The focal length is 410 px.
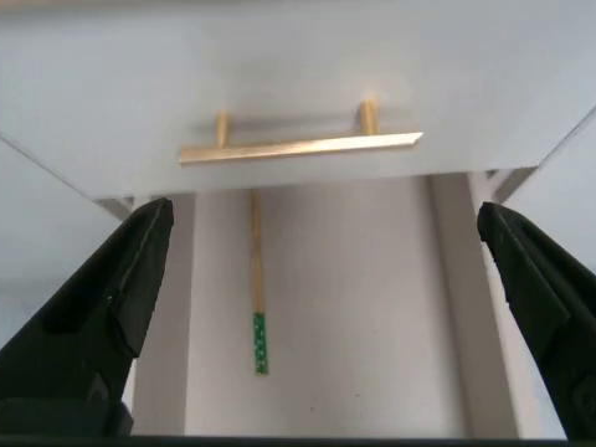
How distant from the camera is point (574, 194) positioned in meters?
0.43

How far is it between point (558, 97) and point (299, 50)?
178 millimetres

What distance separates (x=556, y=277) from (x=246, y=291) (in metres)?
0.45

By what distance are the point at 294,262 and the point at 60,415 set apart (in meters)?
0.47

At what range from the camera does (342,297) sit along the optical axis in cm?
50.2

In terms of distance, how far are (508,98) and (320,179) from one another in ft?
0.51

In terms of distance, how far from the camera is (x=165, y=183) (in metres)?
0.33

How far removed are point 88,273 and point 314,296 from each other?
43.2 centimetres

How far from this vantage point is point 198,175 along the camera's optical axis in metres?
0.33

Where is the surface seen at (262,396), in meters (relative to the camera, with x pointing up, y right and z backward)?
(-0.203, -0.042, -0.475)

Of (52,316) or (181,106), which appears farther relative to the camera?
(181,106)

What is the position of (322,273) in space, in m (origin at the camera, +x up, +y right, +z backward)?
(-0.064, 0.030, -0.516)

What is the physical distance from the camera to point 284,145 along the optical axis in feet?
0.89

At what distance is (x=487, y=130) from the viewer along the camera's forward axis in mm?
295

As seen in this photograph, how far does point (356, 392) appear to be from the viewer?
46.2 cm

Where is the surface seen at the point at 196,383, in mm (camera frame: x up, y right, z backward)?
(-189, -120, -480)

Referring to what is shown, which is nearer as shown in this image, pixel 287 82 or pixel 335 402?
pixel 287 82

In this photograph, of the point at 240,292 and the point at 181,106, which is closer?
the point at 181,106

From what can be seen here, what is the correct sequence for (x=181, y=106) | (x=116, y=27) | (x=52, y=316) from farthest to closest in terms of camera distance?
(x=181, y=106), (x=116, y=27), (x=52, y=316)

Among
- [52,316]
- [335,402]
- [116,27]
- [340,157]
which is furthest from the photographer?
[335,402]

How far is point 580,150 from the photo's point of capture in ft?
1.10

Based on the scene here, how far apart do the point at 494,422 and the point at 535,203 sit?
234 millimetres

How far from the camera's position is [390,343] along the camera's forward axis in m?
0.47
